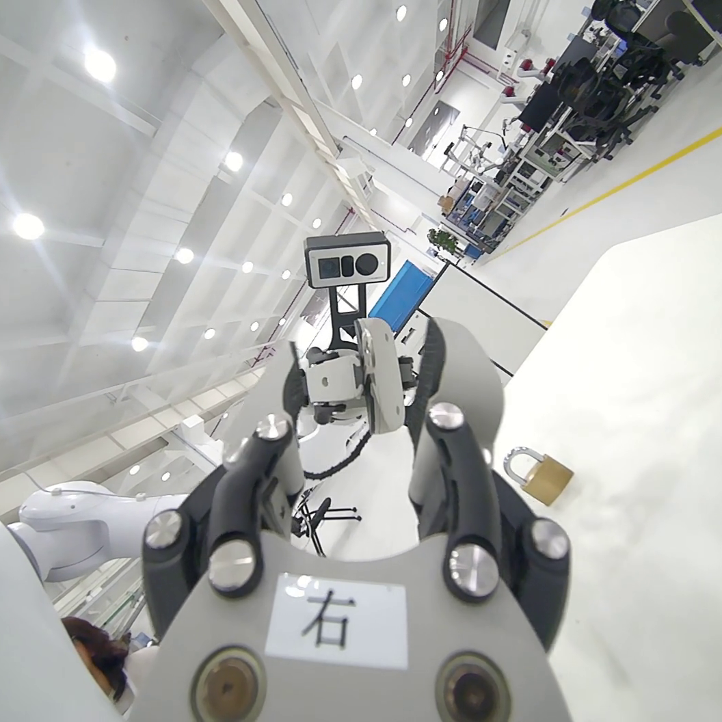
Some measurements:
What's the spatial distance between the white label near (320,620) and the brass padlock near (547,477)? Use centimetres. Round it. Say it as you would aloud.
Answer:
Thirty-six centimetres.
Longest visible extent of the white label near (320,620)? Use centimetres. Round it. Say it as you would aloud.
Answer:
Two centimetres.
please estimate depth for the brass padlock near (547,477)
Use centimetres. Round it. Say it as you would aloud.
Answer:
Thirty-two centimetres.
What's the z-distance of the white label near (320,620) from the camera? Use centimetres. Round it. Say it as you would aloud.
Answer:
Five centimetres.
